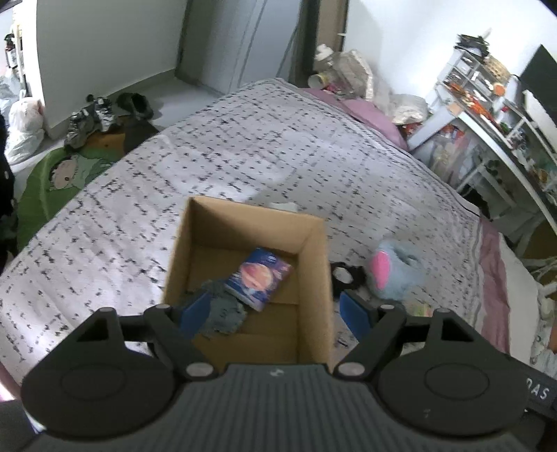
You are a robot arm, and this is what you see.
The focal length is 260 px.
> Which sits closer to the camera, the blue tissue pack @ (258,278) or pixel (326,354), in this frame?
Pixel (326,354).
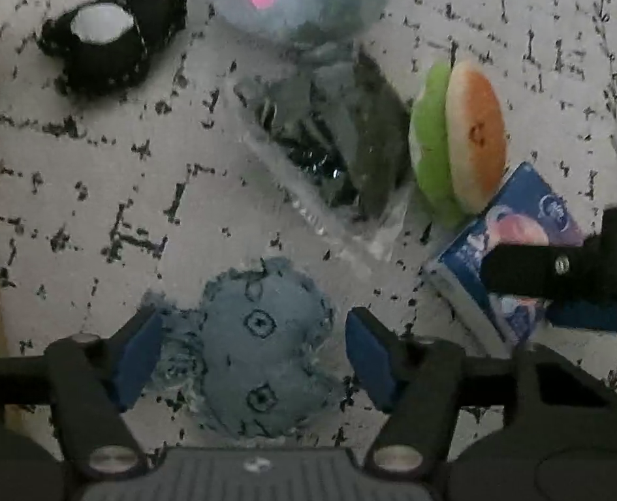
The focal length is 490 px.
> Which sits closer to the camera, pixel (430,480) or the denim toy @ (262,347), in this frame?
Pixel (430,480).
